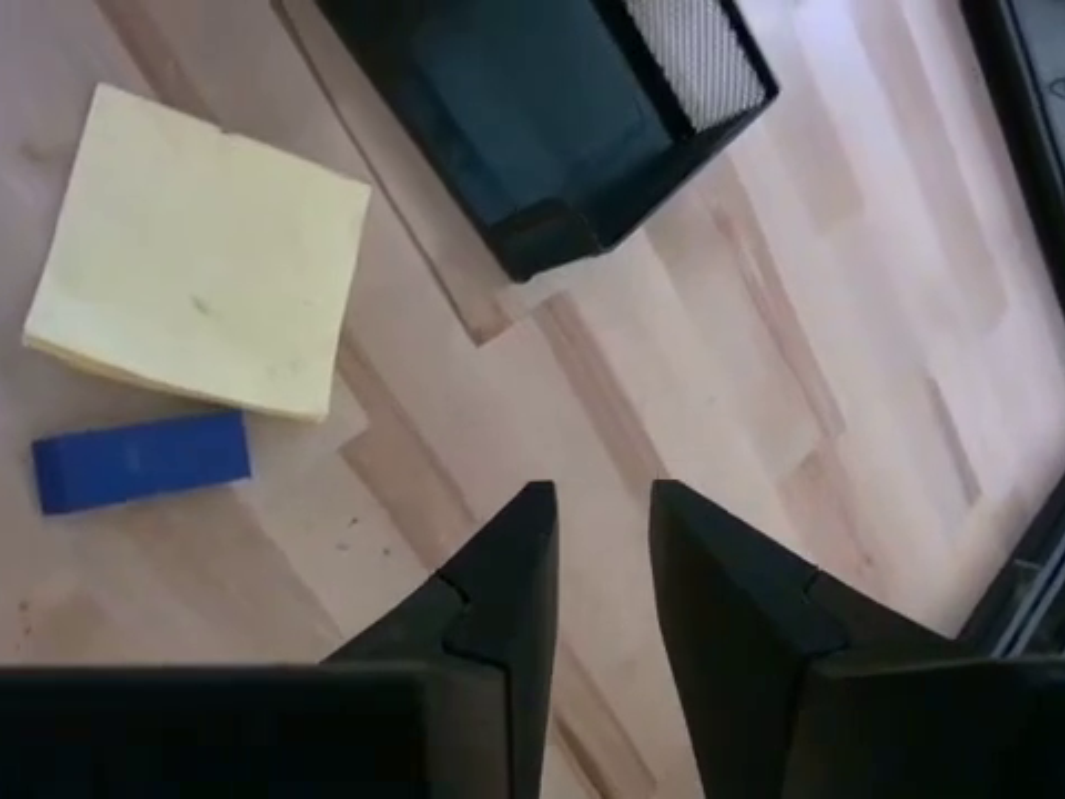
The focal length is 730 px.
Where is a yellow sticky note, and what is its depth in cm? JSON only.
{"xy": [200, 267], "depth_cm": 19.9}
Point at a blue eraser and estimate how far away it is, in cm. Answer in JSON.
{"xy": [120, 464], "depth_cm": 18.5}
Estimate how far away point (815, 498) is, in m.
0.330
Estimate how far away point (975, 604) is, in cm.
39.5
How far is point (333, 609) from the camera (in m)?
0.219
